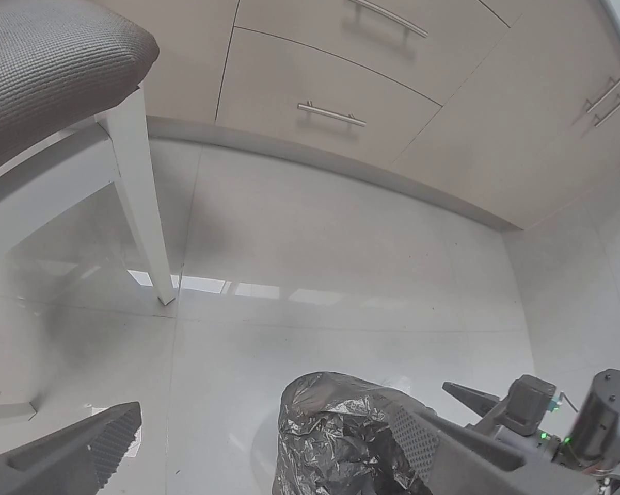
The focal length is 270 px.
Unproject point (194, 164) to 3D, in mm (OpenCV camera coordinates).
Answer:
(-280, -215, 619)

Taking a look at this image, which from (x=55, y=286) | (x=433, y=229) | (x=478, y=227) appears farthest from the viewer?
(x=478, y=227)

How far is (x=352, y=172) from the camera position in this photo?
0.818 meters

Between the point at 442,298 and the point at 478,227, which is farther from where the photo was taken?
the point at 478,227

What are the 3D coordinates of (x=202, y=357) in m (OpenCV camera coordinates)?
(-0.189, 0.197, 0.427)

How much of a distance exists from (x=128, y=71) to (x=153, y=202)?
127 millimetres

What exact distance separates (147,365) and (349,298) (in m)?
0.451

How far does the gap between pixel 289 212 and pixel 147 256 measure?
1.445ft

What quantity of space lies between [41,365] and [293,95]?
2.310 feet

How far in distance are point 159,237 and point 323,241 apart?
46.0 cm

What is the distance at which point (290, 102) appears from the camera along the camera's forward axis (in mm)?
531

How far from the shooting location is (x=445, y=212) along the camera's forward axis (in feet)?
3.255

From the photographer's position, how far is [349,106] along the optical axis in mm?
551

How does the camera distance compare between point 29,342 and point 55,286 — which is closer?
point 29,342

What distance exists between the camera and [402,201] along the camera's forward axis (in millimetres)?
891

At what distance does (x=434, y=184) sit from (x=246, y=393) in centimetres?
75.5

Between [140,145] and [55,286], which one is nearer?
[140,145]

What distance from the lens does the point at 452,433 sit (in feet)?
0.211

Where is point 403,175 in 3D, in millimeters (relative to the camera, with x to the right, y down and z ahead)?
(268, -206, 752)

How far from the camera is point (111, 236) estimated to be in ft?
1.479

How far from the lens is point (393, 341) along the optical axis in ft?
2.038

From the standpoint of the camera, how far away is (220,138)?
65.9 cm

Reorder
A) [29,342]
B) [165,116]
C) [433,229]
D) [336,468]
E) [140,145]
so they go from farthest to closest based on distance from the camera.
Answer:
[433,229] > [165,116] > [29,342] > [336,468] > [140,145]
